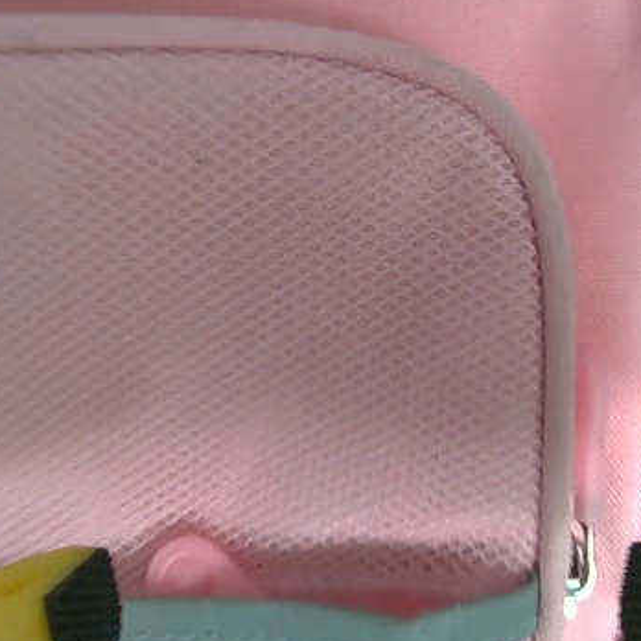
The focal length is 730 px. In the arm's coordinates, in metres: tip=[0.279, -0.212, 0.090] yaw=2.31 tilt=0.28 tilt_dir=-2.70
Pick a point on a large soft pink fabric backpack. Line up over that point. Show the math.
Large soft pink fabric backpack: at (174, 295)
Where the gripper would land: (359, 512)
Error right in the image ≈ -0.026 m
Error up in the image ≈ 0.035 m
Image right, in the arm's axes = (cos(yaw), sin(yaw)) = (cos(2.31), sin(2.31)) = (-0.674, 0.739)
Image up, in the arm's axes = (-sin(yaw), cos(yaw)) = (-0.739, -0.674)
Move = error right × image right + error up × image up = -0.026 × (-0.674, 0.739) + 0.035 × (-0.739, -0.674) = (-0.008, -0.043) m
Target = tip + move = (0.279, -0.212) + (-0.008, -0.043) = (0.271, -0.255) m
Length of the move = √((-0.008)² + (-0.043)²) = 0.044 m
Lined up to begin with (within 0.02 m)? 0.044 ≥ 0.02, so no
